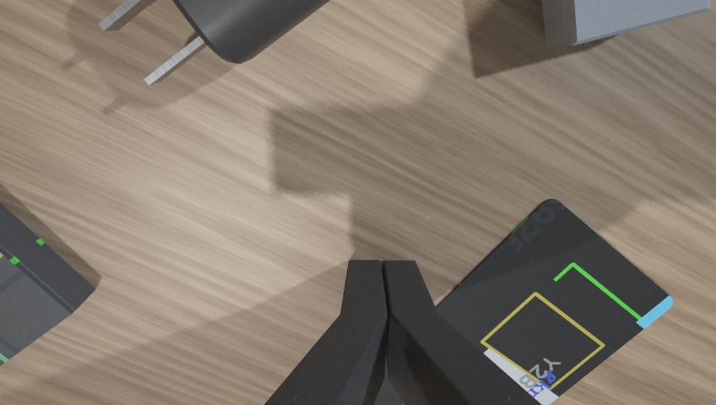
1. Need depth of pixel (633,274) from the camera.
about 13.1 cm
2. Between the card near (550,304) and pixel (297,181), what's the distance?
about 8.1 cm
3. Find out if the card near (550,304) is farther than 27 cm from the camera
no
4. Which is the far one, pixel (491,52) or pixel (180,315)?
pixel (180,315)
